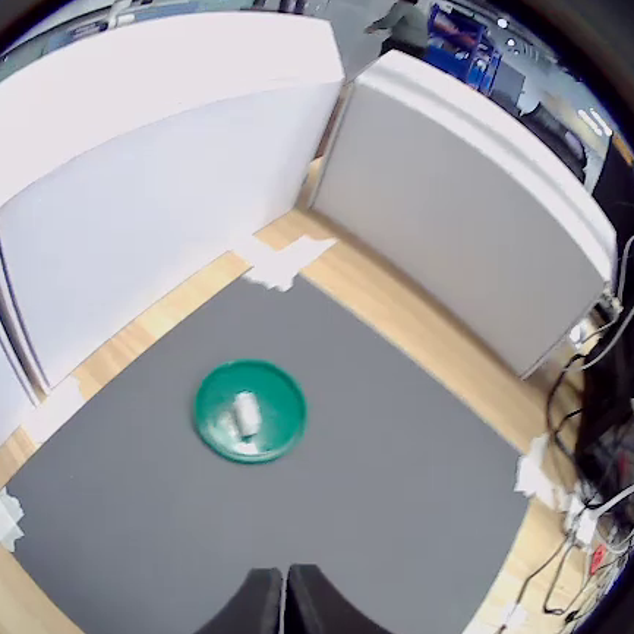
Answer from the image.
For the green lid at (277, 393), is its width over 10 cm?
=> Nope.
Estimate how far from the lens the green lid at (277, 393) is.
=> 32.9 cm.
